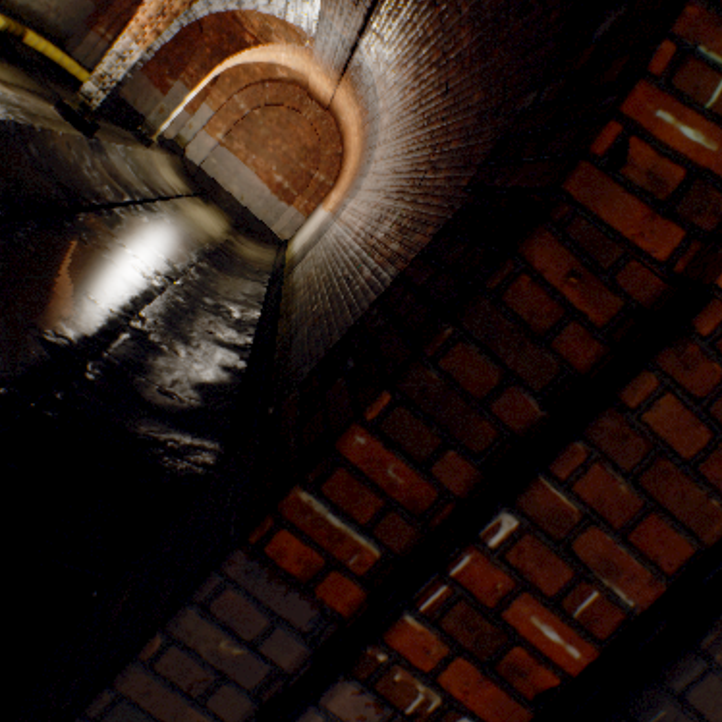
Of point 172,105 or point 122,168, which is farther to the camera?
point 172,105

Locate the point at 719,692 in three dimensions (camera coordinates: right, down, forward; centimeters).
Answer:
(65, 60, 130)

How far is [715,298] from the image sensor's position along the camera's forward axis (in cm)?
119

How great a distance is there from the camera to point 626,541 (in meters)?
1.31

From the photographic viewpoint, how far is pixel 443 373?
1.34 metres

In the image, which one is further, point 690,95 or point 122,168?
point 122,168

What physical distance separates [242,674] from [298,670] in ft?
0.43

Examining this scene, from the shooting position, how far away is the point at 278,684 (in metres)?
1.50

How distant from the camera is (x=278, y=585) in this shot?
144 centimetres

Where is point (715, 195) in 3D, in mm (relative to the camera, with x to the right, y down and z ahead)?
(693, -333, 1243)

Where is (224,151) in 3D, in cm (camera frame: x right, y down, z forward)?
(-465, -715, 1991)

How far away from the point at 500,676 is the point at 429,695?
0.15 m

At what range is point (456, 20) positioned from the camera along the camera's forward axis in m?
5.50

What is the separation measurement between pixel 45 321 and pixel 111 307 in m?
1.35

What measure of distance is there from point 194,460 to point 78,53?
19053 millimetres

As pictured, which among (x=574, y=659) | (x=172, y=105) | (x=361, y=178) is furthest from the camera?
(x=172, y=105)

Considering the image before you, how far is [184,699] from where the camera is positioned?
150cm

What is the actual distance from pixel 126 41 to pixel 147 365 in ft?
23.6

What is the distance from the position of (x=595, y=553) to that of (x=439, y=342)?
1.65 feet

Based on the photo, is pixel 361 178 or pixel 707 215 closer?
pixel 707 215

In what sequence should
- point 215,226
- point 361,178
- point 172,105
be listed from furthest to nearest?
point 215,226
point 172,105
point 361,178

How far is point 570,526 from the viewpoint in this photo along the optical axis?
1.29m

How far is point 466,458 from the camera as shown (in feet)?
4.59
